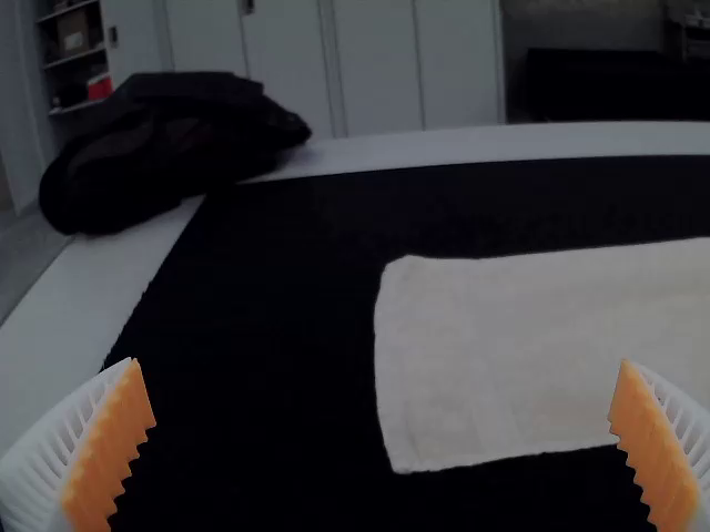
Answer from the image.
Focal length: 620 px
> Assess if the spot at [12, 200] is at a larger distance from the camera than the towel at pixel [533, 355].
Yes
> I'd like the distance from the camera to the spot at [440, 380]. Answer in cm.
It's 42.7 cm away.
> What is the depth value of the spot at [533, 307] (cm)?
Estimated at 50.0 cm.
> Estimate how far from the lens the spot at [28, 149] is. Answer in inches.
It's about 127.7 in away.
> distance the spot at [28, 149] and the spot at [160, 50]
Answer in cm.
approx 111.2 cm
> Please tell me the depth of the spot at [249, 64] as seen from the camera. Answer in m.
Maybe 3.300 m.
